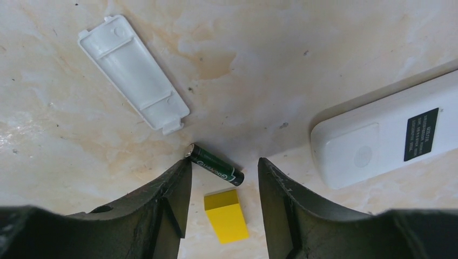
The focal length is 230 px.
Compared with the fingertips, the dark battery sits off to the side by 1.4 centimeters to the left.
Distance from the fingertips to the yellow wheeled block: 3.9 centimeters.
